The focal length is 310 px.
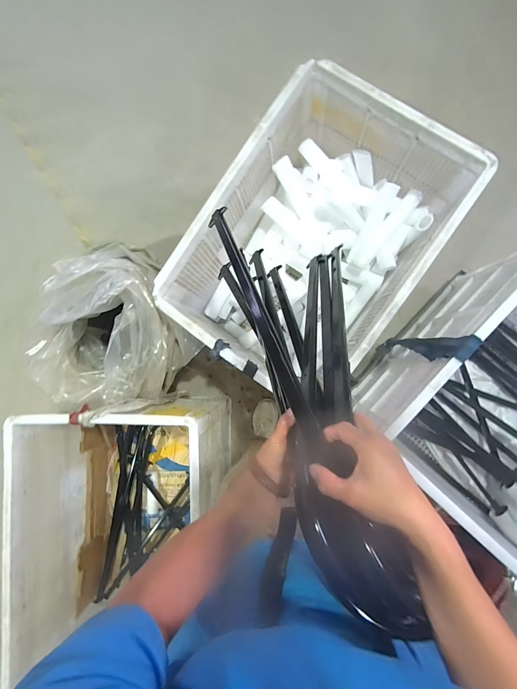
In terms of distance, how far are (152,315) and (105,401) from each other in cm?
31.7

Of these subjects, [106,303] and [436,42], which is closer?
[106,303]

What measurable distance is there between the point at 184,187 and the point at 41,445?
1.20 meters

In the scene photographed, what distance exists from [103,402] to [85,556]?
2.294ft

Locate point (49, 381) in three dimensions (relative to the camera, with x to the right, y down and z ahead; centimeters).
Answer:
(-68.5, 12.1, 101.6)

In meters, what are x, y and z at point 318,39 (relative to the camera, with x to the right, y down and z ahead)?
(0.275, -1.397, 1.415)

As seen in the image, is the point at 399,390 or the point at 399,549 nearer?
the point at 399,549

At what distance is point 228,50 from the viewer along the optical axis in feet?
5.33

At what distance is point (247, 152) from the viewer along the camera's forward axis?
0.85m

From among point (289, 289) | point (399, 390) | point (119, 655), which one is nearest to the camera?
point (119, 655)

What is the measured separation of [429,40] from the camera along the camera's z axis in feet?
4.17

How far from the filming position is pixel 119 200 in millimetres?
1514

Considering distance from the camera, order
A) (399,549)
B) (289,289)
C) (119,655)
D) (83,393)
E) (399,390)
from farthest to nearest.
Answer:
(289,289), (83,393), (399,390), (399,549), (119,655)

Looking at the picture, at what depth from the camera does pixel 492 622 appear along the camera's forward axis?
11.23 inches

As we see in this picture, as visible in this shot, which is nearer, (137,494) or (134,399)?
(134,399)

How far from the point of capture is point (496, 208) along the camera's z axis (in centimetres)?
127.0

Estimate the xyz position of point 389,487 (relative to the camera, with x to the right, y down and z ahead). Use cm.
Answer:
(13.0, 14.2, 30.7)

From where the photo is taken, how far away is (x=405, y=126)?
0.84 metres

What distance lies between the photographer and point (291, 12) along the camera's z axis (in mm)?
1444

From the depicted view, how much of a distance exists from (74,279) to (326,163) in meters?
0.94

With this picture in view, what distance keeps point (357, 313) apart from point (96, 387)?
94.5 cm

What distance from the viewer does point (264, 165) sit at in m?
0.97

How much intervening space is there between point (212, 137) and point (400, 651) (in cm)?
199.0
